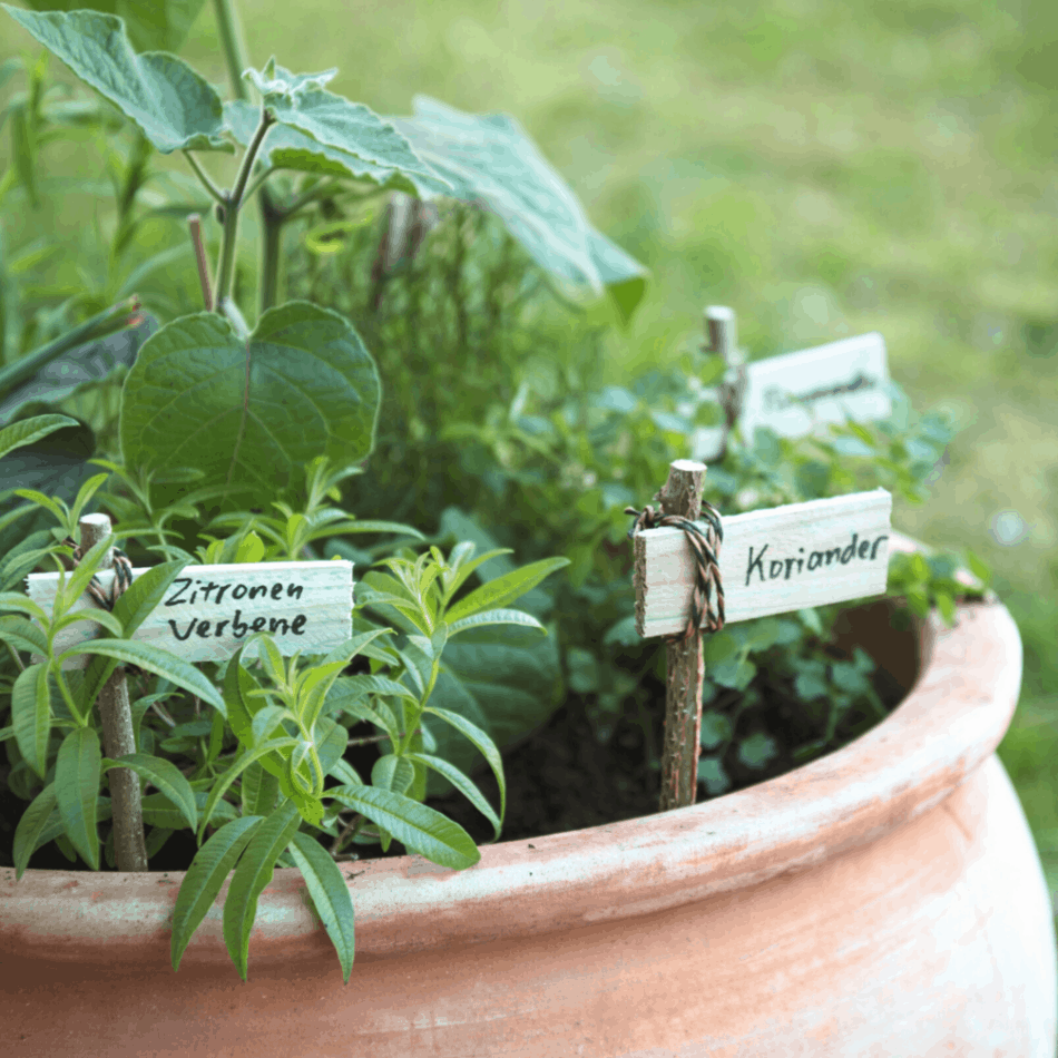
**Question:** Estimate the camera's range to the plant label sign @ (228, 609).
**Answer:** 20.3in

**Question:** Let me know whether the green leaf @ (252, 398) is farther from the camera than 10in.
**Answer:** yes

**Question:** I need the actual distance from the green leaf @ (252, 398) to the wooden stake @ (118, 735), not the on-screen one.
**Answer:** 6.0in

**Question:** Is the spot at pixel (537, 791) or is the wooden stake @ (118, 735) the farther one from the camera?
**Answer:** the spot at pixel (537, 791)

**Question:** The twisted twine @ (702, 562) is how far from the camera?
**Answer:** 21.8in

